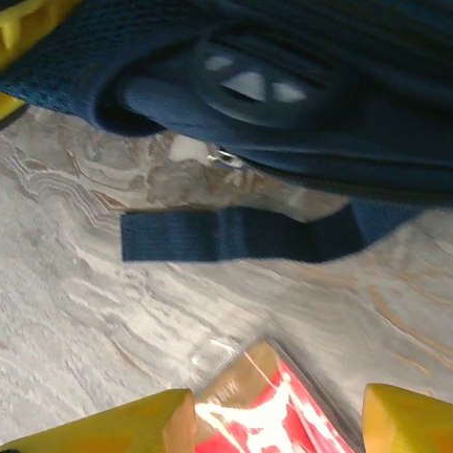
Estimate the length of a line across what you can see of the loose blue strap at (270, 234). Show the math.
True size ≈ 2.0 cm
Edges: (270, 211), (272, 258)
Size in the image = √((272 - 270)² + (258 - 211)²) = 47 px
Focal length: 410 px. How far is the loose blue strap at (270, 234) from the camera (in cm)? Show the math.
Depth = focal length × true size / size in the image = 410 × 2.0 / 47 = 17.4 cm
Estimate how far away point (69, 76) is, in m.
0.098
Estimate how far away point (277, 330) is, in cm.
18.7
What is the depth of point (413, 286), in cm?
16.9
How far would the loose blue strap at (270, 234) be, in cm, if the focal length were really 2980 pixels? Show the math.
Depth = focal length × true size / size in the image = 2980 × 2.0 / 47 = 126.8 cm
